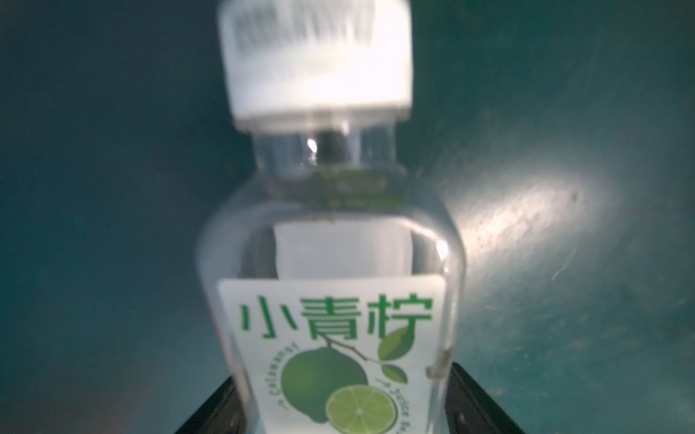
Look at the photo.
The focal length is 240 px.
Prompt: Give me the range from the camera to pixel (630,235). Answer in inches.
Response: 3.5 in.

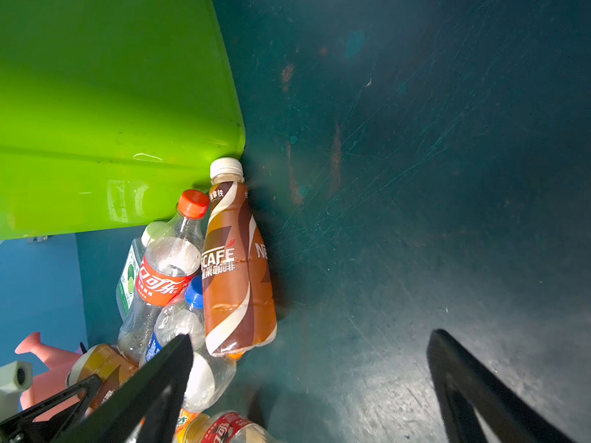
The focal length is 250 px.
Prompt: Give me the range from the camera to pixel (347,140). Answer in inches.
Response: 7.5 in.

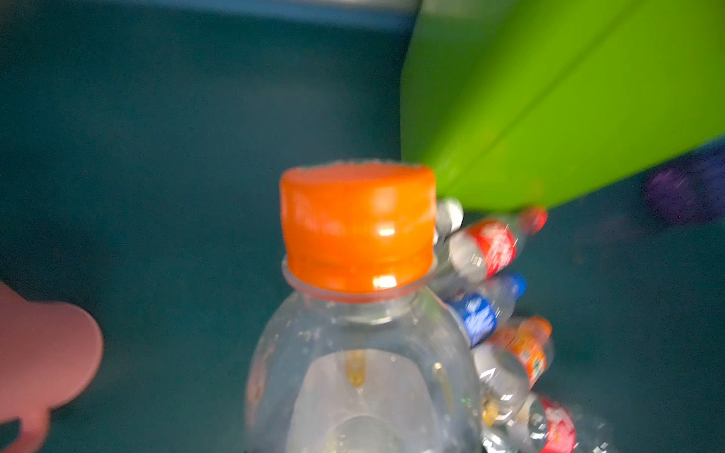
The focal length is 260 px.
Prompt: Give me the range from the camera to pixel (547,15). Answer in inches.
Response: 5.9 in.

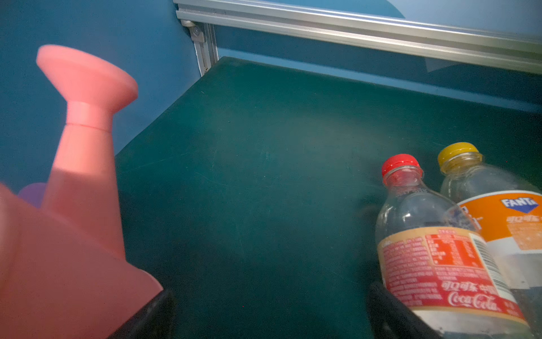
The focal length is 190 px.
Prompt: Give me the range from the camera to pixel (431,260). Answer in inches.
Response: 4.4 in.

